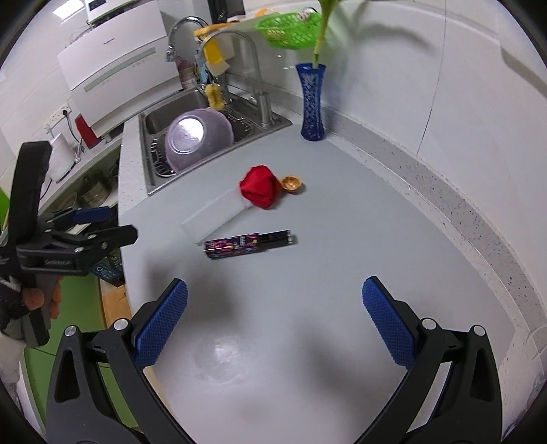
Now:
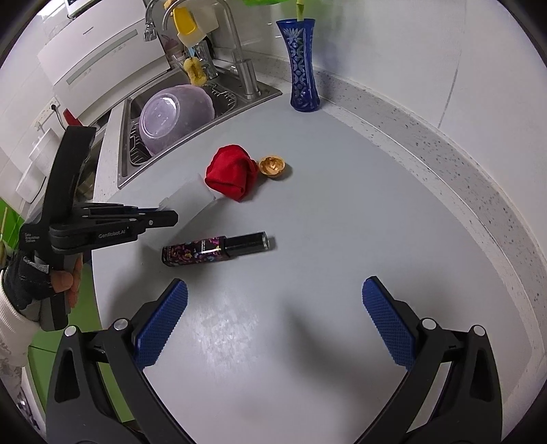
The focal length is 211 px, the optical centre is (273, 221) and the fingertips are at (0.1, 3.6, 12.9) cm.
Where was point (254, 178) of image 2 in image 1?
[278, 192]
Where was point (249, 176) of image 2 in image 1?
[274, 190]
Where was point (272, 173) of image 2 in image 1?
[291, 189]
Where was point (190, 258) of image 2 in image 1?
[231, 249]
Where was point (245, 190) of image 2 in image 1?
[272, 200]
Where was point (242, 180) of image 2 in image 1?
[270, 193]
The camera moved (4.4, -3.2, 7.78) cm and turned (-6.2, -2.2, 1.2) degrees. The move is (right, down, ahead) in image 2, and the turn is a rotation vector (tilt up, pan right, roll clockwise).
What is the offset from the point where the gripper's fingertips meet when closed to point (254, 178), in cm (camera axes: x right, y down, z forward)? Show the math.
Match in image 1: (278, 192)
Lens distortion: small
Without the rotation = (278, 192) rotated by (6.2, 2.2, -1.2) degrees = (285, 168)
Disparity in x = 285 - 254 = 31 px
Pixels from centre = 285 - 273 = 12 px
Depth = (focal length × move right - pixels from centre × move ahead) / disparity = (211 × 4.4 - 12 × 7.78) / 31 = (928.4 - 93.36) / 31 = 835.04 / 31 = 26.9 cm
Right of the camera = (x - centre x) × depth / focal length = (254 - 273) × 26.9 / 211 = -2.4 cm
Down from the camera = (y - centre y) × depth / focal length = (178 - 221) × 26.9 / 211 = -5.5 cm
Offset = (right, down, depth) - fingertips = (-2.4, -5.5, 26.9) - (0.1, 3.6, 12.9) = (-2.5, -9.1, 14.0) cm
Between the fingers? no
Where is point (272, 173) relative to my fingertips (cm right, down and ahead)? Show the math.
Match in image 1: (291, 189)
Lens distortion: small
Without the rotation = (291, 189) rotated by (6.2, 2.2, -1.2) degrees = (299, 165)
Disparity in x = 299 - 272 = 27 px
Pixels from centre = 299 - 273 = 26 px
Depth = (focal length × move right - pixels from centre × move ahead) / disparity = (211 × 4.4 - 26 × 7.78) / 27 = (928.4 - 202.28) / 27 = 726.12 / 27 = 26.9 cm
Right of the camera = (x - centre x) × depth / focal length = (272 - 273) × 26.9 / 211 = -0.1 cm
Down from the camera = (y - centre y) × depth / focal length = (173 - 221) × 26.9 / 211 = -6.1 cm
Offset = (right, down, depth) - fingertips = (-0.1, -6.1, 26.9) - (0.1, 3.6, 12.9) = (-0.2, -9.7, 14.0) cm
Between the fingers? no
